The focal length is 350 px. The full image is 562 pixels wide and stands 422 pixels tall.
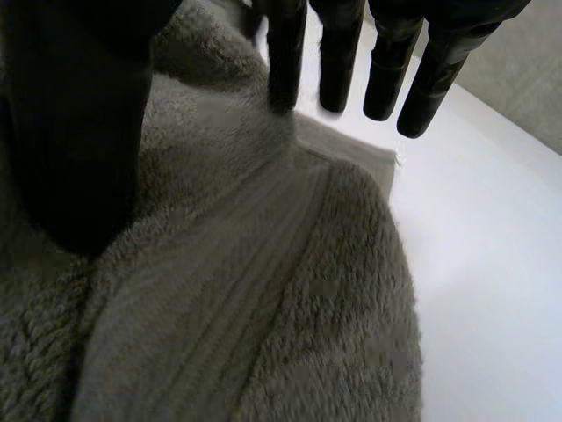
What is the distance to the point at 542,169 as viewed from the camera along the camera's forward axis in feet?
1.542

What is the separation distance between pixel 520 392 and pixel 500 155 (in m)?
0.353

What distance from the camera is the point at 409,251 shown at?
9.33 inches

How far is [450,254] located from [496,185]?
0.172 meters

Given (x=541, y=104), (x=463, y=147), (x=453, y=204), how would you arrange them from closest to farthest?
(x=453, y=204) < (x=463, y=147) < (x=541, y=104)

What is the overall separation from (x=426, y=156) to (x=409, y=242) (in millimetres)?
150

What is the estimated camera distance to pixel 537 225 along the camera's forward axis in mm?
330

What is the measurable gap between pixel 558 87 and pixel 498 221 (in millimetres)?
397

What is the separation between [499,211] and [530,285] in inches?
3.57

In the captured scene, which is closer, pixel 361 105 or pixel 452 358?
pixel 452 358

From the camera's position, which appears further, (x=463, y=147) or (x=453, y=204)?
(x=463, y=147)

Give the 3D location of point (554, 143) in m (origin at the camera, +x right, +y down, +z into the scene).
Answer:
(0.452, -0.105, 0.559)

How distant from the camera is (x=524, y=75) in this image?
574 millimetres

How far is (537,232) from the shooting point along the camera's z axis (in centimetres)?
31.9

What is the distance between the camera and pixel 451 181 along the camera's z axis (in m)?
0.336

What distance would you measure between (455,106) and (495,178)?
20.5 cm

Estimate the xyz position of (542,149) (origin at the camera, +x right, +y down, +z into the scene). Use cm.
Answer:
(42.2, -9.4, 54.6)

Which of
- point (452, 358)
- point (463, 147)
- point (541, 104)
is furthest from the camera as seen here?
point (541, 104)

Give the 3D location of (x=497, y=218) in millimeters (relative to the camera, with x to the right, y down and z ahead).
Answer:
(199, 9, 312)

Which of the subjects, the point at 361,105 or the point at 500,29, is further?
the point at 500,29

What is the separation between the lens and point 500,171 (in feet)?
1.318

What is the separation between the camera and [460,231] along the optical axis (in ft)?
0.901

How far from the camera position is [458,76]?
65.2 cm
